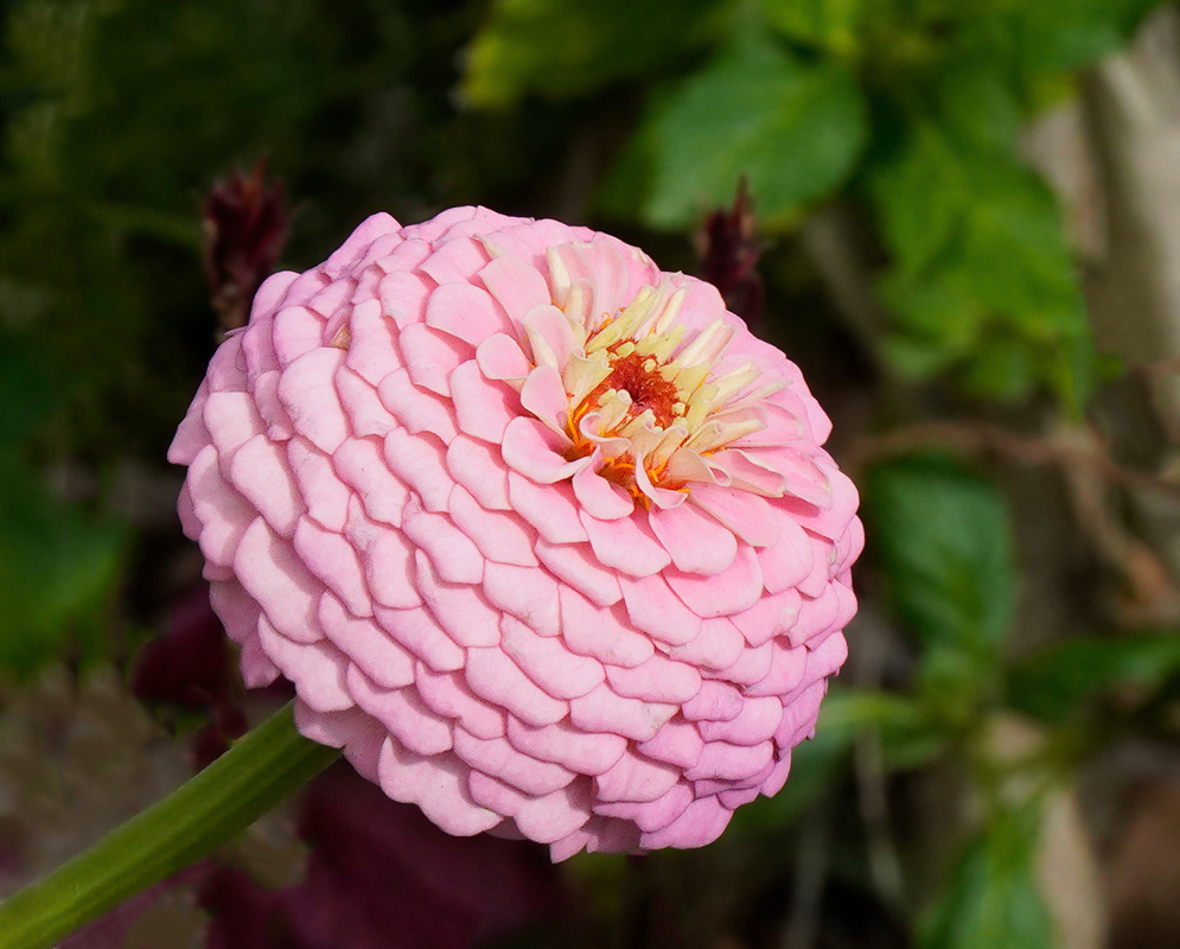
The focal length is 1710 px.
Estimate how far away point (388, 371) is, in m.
0.174
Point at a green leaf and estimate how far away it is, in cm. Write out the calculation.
Pixel: (978, 269)
Endpoints: (912, 125), (1069, 405)
Span in pixels = √((1069 - 912)² + (405 - 125)²) = 321 px
Physical span ≈ 6.3 cm
Depth = focal length · physical span / span in pixels = 1710 · 6.3 / 321 = 33.6 cm
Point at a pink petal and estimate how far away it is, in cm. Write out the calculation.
Pixel: (279, 583)
Endpoints: (246, 529), (314, 641)
Span in pixels = √((314 - 246)² + (641 - 529)²) = 131 px
Physical span ≈ 1.3 cm
Depth = focal length · physical span / span in pixels = 1710 · 1.3 / 131 = 17.0 cm
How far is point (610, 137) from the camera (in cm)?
45.1
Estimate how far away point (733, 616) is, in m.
0.176
